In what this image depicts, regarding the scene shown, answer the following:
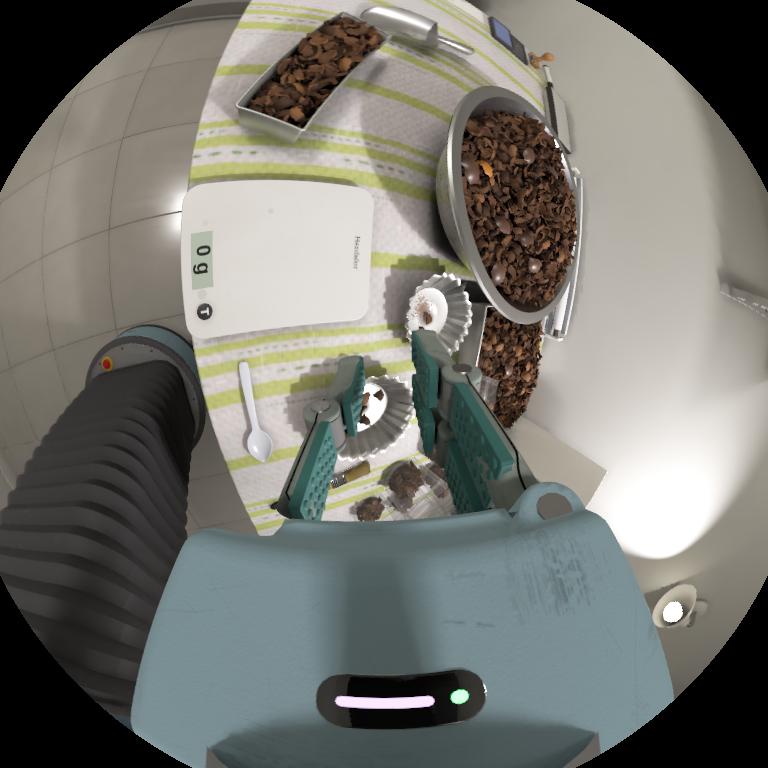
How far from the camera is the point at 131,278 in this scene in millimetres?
575

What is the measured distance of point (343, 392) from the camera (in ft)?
0.354

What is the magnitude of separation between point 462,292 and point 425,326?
0.080 m

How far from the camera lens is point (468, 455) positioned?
70 millimetres

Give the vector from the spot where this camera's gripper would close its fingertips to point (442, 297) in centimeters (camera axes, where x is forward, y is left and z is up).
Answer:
(26.2, -9.1, 13.9)

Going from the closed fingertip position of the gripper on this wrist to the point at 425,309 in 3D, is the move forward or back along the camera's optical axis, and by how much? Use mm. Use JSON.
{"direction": "forward", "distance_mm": 254}

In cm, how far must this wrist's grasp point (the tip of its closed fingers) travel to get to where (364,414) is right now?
26.9

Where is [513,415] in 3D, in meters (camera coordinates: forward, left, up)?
(0.542, -0.298, -0.072)

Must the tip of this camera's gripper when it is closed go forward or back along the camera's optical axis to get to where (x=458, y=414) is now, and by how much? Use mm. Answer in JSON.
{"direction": "back", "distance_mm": 52}

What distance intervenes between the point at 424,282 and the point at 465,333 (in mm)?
123

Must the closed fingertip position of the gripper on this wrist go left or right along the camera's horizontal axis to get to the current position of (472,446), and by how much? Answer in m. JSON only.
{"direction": "right", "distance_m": 0.022}

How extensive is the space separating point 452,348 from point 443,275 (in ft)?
0.398

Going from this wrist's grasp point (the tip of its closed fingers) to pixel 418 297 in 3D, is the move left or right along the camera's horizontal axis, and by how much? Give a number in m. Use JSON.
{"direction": "right", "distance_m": 0.049}

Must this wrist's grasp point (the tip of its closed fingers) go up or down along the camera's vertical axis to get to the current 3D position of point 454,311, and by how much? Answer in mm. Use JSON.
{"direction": "up", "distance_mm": 119}

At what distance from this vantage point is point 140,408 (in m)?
0.387

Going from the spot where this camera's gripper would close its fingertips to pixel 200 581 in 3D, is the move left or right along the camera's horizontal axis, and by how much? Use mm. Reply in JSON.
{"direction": "left", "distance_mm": 31}

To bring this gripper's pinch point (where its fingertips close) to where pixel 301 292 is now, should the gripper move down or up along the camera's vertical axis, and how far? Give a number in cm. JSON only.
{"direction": "up", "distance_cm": 10.2}

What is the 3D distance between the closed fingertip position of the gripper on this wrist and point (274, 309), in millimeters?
196

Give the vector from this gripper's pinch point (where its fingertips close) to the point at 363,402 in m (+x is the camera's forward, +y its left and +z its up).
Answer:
(0.257, 0.033, -0.028)

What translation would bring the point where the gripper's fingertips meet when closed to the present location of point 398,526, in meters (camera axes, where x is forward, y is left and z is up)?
(-0.089, 0.000, -0.025)
